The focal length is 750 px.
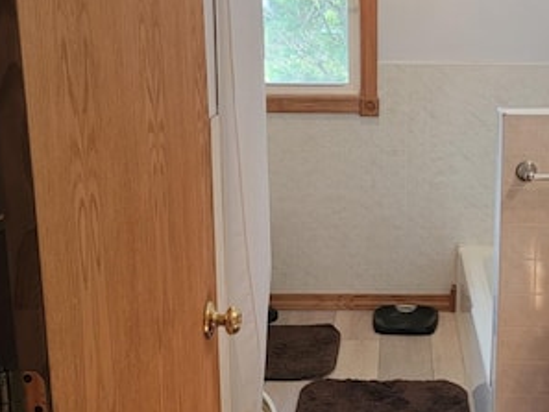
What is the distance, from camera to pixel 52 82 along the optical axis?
78 centimetres

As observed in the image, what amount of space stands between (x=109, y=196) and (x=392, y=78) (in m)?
2.75

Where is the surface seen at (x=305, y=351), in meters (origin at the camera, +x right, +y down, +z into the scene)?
(0.15, 0.65, 3.42)

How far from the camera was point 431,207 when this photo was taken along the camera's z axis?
11.9 ft

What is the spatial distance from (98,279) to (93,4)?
317 mm

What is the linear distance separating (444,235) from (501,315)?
1.55 meters

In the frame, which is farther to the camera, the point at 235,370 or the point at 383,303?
the point at 383,303

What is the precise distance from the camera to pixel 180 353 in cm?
123

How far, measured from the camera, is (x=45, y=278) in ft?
2.60

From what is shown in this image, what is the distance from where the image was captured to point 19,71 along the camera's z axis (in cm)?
73

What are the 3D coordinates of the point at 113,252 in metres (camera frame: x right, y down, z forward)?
(-0.19, 0.05, 0.95)

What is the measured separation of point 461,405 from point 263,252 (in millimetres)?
1123

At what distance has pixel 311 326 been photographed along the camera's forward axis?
145 inches

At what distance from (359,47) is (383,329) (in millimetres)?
1352

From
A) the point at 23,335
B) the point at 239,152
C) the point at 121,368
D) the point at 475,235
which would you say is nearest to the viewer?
the point at 23,335

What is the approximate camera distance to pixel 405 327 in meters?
3.54

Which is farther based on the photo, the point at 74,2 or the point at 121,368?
the point at 121,368

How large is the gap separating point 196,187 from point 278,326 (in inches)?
97.0

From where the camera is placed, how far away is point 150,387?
1.09 metres

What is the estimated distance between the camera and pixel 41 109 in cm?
76

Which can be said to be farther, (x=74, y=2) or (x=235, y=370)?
(x=235, y=370)

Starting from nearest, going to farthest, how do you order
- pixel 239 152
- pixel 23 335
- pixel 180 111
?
pixel 23 335
pixel 180 111
pixel 239 152

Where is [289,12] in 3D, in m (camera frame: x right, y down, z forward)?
(0.07, -0.94, 3.60)
